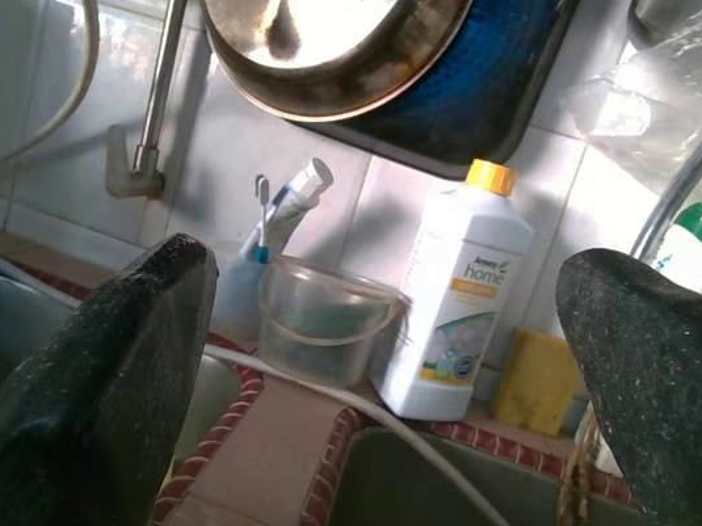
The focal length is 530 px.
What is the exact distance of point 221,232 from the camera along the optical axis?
55.5 centimetres

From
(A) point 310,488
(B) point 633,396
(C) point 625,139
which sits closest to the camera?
(B) point 633,396

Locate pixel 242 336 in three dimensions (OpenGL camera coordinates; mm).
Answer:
(-102, -68, -500)

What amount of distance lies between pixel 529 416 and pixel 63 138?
1.828ft

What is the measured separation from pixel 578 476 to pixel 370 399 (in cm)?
18.7

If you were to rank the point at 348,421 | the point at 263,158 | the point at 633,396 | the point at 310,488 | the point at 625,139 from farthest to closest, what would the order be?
the point at 263,158 > the point at 625,139 > the point at 348,421 > the point at 310,488 > the point at 633,396

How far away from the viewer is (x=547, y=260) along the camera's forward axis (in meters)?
0.509

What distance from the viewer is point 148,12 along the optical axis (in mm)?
524

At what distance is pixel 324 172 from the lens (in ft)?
1.489

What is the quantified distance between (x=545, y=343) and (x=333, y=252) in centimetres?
22.0

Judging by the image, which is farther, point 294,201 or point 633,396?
point 294,201

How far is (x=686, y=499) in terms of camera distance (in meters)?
0.069

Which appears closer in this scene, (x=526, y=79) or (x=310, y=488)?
(x=310, y=488)

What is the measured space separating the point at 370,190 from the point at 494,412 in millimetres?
244

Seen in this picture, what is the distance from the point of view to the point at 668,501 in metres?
0.073

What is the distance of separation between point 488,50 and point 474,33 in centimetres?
1.9

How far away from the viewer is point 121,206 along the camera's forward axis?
1.852ft

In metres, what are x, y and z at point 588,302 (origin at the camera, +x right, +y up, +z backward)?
(0.042, -0.007, -0.094)

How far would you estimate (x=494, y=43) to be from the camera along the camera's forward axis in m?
0.432

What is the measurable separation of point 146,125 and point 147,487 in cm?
50.6

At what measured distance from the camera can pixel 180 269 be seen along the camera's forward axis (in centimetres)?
8.4

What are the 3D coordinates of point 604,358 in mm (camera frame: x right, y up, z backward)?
(42, -16, -89)

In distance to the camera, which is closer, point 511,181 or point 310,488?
point 310,488
